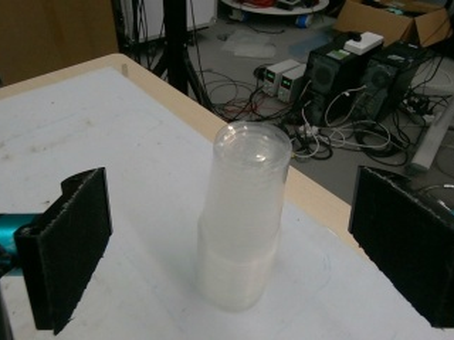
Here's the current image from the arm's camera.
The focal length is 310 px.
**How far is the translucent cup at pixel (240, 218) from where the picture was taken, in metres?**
0.206 m.

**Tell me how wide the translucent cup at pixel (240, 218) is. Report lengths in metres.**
0.055 m.

